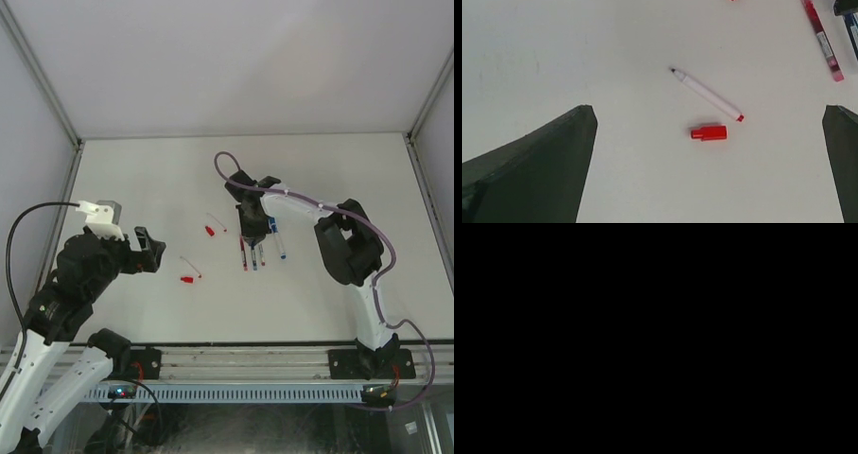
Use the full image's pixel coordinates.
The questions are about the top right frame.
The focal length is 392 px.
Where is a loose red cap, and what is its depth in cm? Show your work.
Location: (708, 133)
Opposite edges: (689, 133), (727, 131)
Apparent span = sqrt((727 - 689)**2 + (133 - 131)**2) = 38 px
Real span ~ 3.6 cm
Depth = focal length * real span / apparent span = 392 * 3.6 / 38 = 37.1 cm
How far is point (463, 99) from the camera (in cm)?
34.2
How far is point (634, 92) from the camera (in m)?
0.38
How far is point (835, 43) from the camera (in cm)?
44.9
